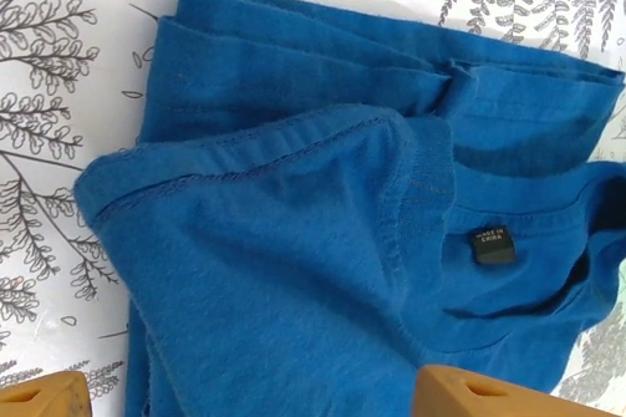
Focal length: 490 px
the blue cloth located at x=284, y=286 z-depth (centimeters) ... 12
